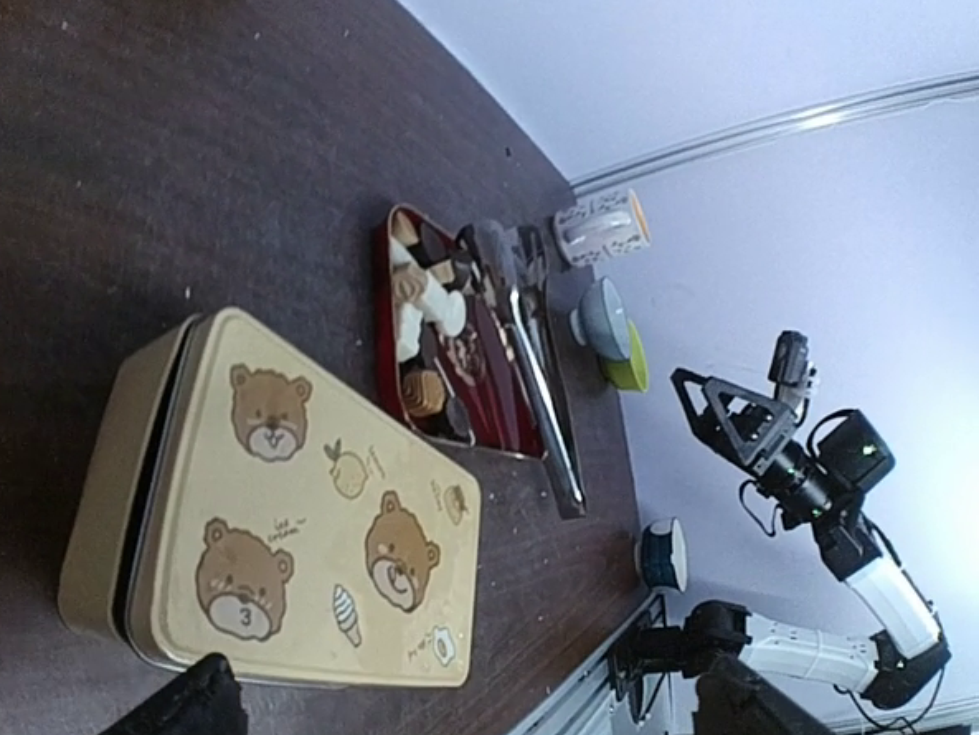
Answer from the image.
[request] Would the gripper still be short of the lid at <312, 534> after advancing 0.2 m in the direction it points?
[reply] Nope
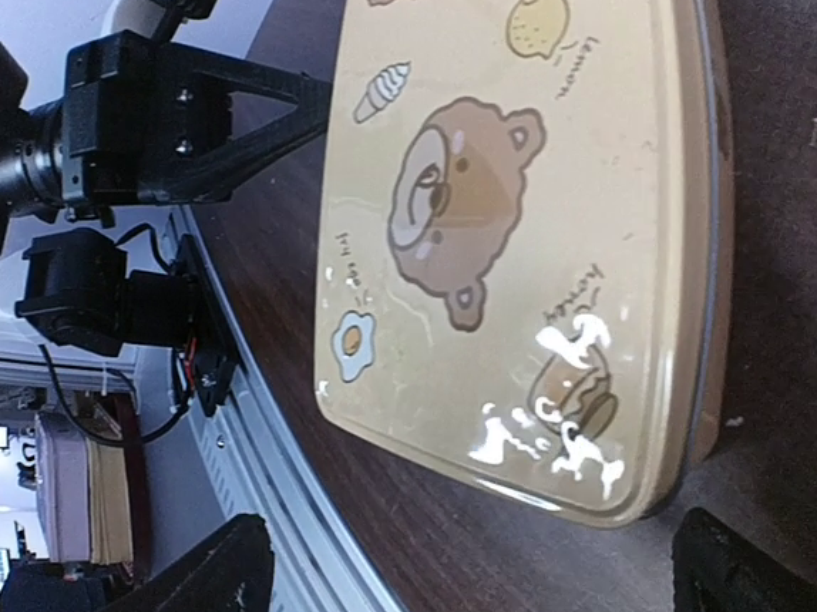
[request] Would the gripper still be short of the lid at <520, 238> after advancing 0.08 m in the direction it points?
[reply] Nope
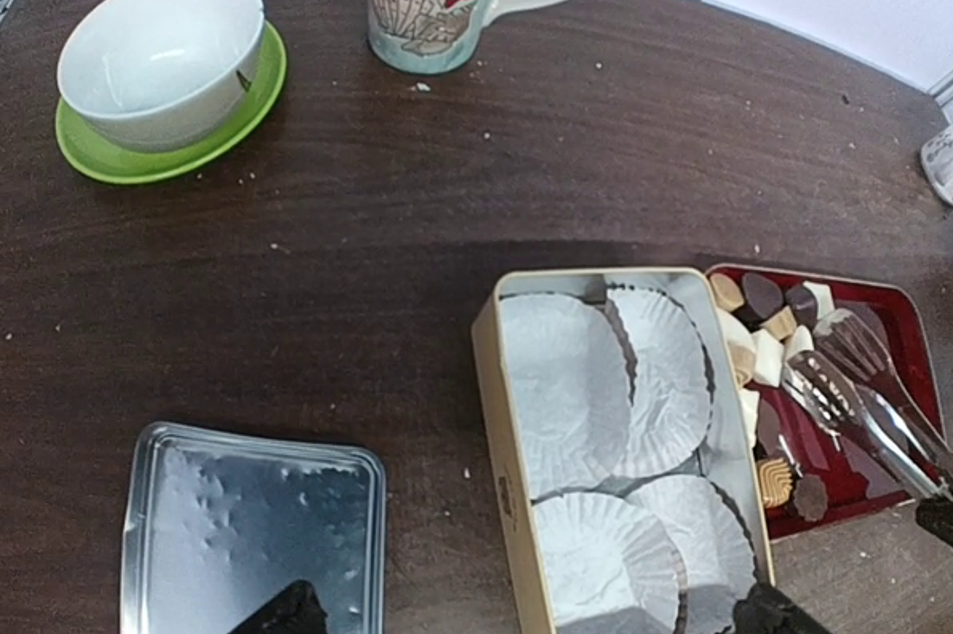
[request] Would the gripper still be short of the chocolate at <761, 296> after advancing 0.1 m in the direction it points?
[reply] Yep
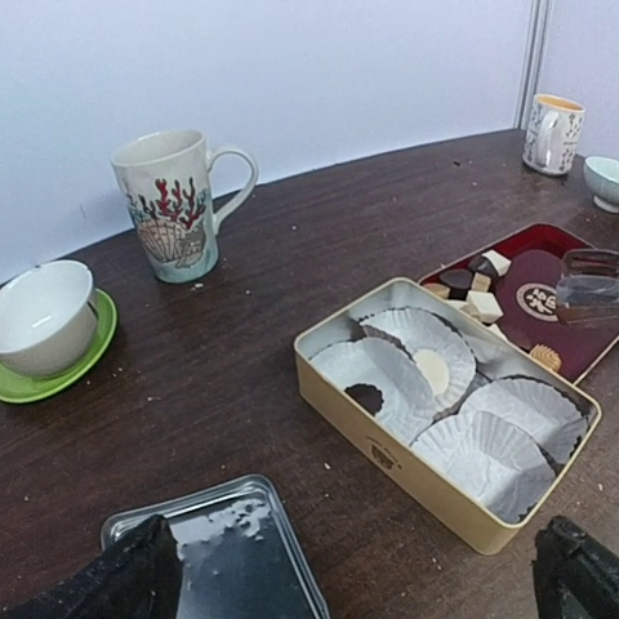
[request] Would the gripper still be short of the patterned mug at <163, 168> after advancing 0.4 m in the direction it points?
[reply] Nope
